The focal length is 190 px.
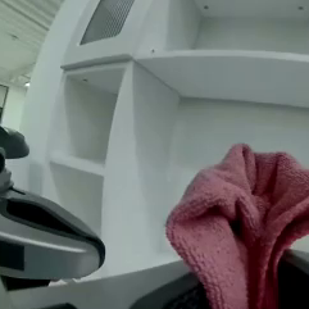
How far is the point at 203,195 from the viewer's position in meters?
0.08

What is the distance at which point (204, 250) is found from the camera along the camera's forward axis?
0.236ft

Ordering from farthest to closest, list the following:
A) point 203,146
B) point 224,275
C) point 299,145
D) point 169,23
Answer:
point 203,146, point 169,23, point 299,145, point 224,275

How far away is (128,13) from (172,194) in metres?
0.50

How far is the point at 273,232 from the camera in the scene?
0.235 ft

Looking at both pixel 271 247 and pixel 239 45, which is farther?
pixel 239 45

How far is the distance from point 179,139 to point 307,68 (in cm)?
42.1

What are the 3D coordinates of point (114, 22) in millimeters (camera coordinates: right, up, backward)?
(-127, 321, -483)

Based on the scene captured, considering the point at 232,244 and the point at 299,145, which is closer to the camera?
the point at 232,244

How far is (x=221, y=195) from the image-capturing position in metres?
0.08

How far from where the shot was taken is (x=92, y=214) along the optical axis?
28.07 inches

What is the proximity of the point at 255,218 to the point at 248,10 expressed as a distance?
0.64m

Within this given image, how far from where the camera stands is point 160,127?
0.55m

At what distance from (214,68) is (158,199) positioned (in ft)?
1.30

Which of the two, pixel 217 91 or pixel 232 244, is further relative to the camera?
pixel 217 91

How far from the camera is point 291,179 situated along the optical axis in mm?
81

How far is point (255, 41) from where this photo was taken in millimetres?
476

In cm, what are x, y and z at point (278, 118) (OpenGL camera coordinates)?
(32.1, 10.4, -44.4)

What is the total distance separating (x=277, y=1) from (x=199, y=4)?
24.2cm

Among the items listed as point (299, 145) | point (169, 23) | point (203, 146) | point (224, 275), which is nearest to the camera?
point (224, 275)

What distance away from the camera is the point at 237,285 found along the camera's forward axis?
0.07 meters

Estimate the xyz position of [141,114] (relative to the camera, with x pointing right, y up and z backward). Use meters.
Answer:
(-0.031, 0.090, -0.476)

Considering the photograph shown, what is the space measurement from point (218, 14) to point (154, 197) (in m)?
0.60
